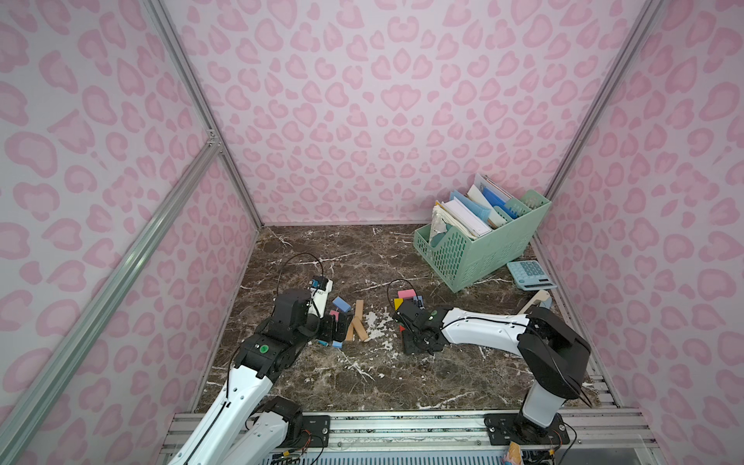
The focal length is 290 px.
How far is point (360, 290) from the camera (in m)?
1.028
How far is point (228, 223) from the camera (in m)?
1.067
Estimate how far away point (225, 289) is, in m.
1.050
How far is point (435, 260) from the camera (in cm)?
104.6
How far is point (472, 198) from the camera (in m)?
0.983
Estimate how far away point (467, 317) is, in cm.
59.3
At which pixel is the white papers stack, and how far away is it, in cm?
(446, 212), 89.7 cm
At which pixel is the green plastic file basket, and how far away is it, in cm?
(461, 261), 89.6 cm
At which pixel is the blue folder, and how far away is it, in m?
(494, 199), 0.995 m
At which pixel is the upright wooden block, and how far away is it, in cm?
(359, 302), 98.6 cm
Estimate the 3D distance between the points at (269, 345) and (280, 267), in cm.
60.4
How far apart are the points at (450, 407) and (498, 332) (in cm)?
39.0
